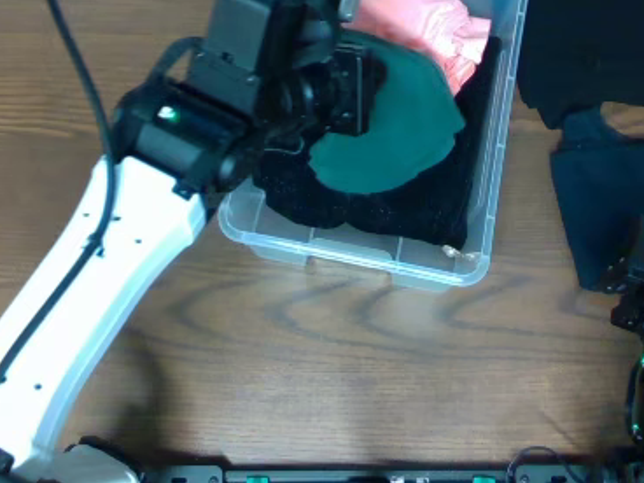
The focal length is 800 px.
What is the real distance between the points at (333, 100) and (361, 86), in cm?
2.5
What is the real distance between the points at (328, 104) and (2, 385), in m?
0.307
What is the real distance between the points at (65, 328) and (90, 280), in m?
0.028
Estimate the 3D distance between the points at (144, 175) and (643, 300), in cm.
45.1
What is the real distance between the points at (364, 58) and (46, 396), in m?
0.321
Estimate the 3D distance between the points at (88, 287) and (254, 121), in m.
0.154
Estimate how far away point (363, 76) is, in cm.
59.5
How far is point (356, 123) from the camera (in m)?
0.610
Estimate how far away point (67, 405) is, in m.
0.443
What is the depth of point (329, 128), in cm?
62.8
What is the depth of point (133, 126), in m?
0.479
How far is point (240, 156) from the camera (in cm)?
49.2
